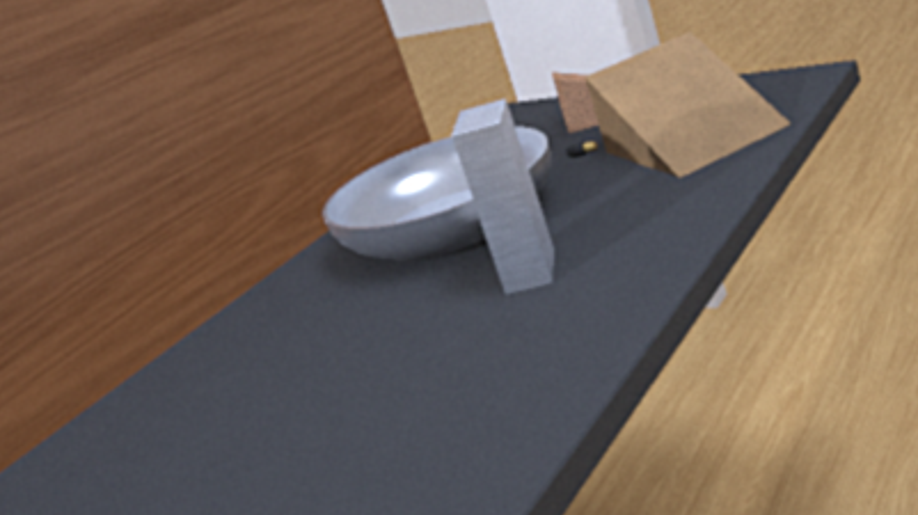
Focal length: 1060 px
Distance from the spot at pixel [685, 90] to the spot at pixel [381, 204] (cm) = 36.1
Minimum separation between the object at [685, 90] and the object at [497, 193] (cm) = 16.5
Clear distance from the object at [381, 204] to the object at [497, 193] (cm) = 2.7
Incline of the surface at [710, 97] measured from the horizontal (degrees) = 31
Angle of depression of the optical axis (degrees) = 22
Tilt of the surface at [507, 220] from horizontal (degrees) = 90
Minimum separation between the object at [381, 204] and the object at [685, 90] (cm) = 7.8
